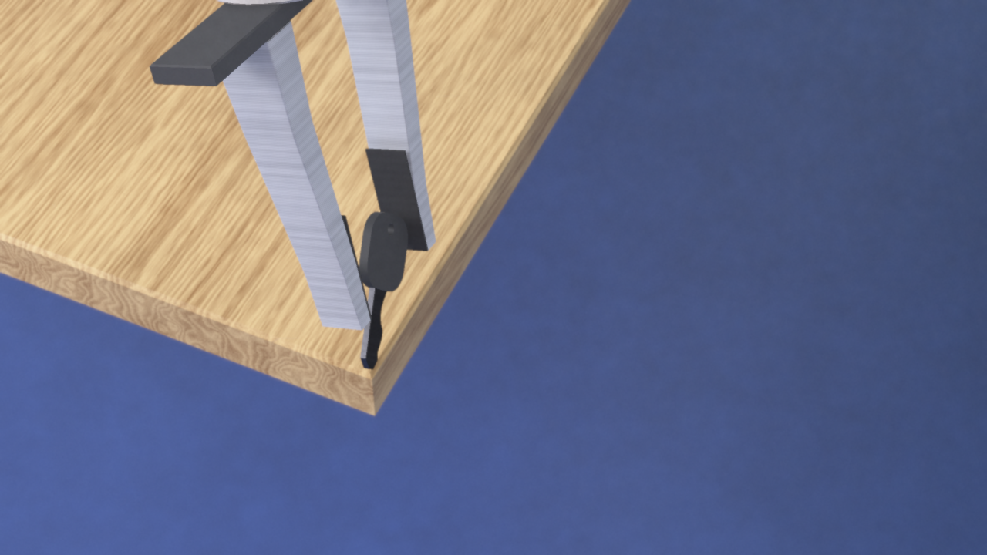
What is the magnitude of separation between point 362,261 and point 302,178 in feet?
0.177

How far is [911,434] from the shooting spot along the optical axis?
1.584 metres

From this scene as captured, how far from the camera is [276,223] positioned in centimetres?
84.3

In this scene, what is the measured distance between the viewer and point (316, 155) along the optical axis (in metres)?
0.553

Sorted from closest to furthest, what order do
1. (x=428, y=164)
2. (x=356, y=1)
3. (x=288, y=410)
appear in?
(x=356, y=1) → (x=428, y=164) → (x=288, y=410)

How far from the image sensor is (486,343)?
1645 millimetres

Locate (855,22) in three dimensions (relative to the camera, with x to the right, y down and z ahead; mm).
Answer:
(357, -251, 1900)

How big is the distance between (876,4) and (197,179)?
1197mm

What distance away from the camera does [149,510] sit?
1.538 meters

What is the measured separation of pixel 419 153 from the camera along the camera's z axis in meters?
0.610

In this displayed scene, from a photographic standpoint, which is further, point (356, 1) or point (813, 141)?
point (813, 141)

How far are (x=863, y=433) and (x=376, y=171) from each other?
1045mm

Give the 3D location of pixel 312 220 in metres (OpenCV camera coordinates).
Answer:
(-0.053, -0.017, 0.562)

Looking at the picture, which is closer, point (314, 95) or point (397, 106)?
point (397, 106)

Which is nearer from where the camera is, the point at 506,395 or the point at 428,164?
the point at 428,164

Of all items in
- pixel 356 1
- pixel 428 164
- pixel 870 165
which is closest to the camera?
pixel 356 1

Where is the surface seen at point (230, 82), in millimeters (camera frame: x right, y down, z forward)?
(-73, -55, 537)

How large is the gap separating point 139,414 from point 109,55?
730 millimetres

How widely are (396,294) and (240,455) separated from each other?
78.5cm

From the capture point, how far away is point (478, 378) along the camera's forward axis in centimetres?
162.1

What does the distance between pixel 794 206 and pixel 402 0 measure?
119.4cm

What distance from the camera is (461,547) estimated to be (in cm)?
151.5

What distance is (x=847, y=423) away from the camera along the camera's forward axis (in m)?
1.591
